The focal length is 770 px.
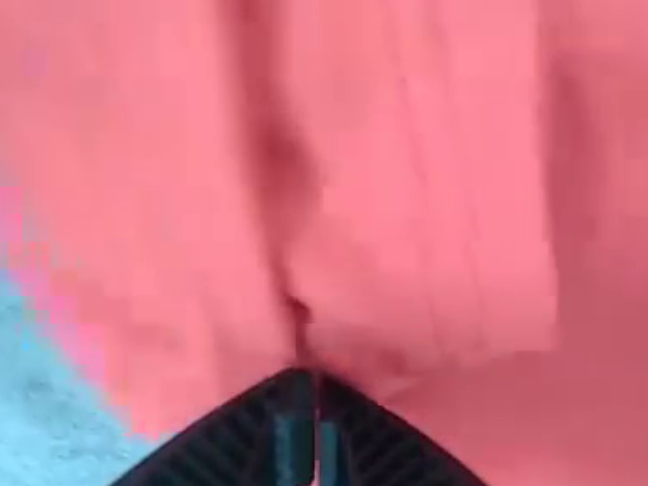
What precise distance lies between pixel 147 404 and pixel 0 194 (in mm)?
46

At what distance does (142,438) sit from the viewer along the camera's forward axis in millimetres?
153

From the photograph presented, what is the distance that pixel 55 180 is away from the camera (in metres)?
0.12

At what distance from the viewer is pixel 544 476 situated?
0.15 metres

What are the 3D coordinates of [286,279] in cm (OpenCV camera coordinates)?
(-0.6, 0.6, 13.3)

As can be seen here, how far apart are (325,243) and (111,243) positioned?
3.5 centimetres

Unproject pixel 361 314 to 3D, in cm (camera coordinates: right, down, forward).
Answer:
(0.7, 1.3, 13.6)

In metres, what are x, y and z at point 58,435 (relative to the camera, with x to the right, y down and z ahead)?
(-0.053, 0.039, 0.158)

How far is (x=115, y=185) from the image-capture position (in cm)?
12.6

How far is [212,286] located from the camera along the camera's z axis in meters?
0.13

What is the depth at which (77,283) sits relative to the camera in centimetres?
13.3

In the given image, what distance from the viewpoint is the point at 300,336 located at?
138 millimetres

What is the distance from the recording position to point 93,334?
0.14 m

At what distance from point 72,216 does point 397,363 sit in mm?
62

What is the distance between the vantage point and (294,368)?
0.442 feet
